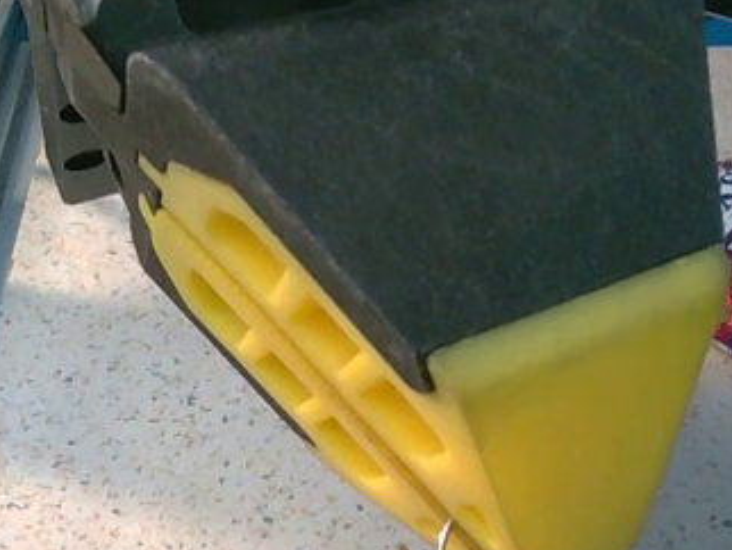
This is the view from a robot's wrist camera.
Q: How far off is pixel (142, 464) from whoever took this picture? Roughly is fine. Reply in plain English.
A: The camera is separated from pixel (142, 464) by 0.34 m.
Q: How far off is pixel (48, 196) from whoever took this picture? Roughly is fine. Reply in plain English.
A: The camera is separated from pixel (48, 196) by 0.47 m.
Q: How far off is pixel (48, 357) from whoever took this picture? Roughly is fine. Reply in plain English.
A: The camera is separated from pixel (48, 357) by 0.38 m.
Q: How far off is pixel (287, 378) from whoever took this picture? Roughly is fine. Reply in plain English.
A: The camera is separated from pixel (287, 378) by 0.11 m.
Q: How far off is pixel (1, 285) from whoever took this picture? Roughly is fine. Reply in plain English.
A: The camera is separated from pixel (1, 285) by 0.42 m.
Q: How far off is pixel (653, 173) from whoever took this picture? Roughly is fine. Reply in plain English.
A: The camera is separated from pixel (653, 173) by 0.09 m.
Q: Give the depth of pixel (244, 346) relative to the camera. Roughly is fine. Reply in plain English.
A: The z-distance from the camera to pixel (244, 346) is 0.11 m.
Q: Length of the straight line joining pixel (653, 173) and pixel (48, 357)? Roughly is fine. Reply in plain English.
A: Taking depth into account, pixel (653, 173) and pixel (48, 357) are 0.34 m apart.
